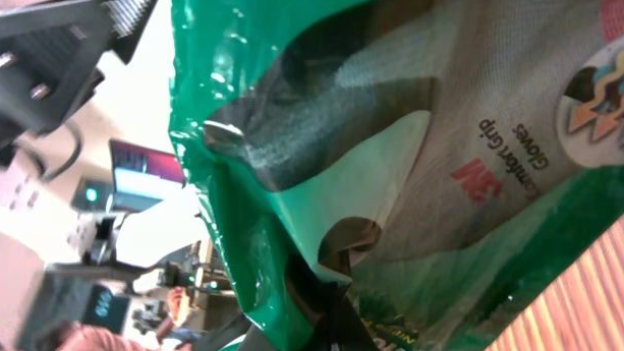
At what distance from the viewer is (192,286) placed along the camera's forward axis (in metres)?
1.321

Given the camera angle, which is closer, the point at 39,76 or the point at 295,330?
the point at 295,330

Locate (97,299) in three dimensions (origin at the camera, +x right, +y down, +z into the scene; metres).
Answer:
(-1.914, 1.106, 2.894)

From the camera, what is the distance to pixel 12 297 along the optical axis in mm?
2563

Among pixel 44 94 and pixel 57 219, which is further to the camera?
pixel 57 219

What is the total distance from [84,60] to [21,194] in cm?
25.8

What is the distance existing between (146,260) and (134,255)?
0.016 meters

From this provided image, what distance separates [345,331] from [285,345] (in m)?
0.012

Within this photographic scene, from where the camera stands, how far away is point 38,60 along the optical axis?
0.193m

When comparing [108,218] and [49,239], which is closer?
[49,239]

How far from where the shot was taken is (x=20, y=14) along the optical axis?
179mm

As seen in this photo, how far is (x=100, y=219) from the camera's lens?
0.469 meters

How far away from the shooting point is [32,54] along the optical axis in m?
0.191

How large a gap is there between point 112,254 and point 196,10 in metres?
0.468

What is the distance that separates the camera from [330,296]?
0.074 m

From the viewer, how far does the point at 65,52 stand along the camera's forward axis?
7.71 inches

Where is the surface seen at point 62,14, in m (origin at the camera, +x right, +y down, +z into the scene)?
(-0.143, -0.092, 0.187)

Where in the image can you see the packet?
(444, 148)
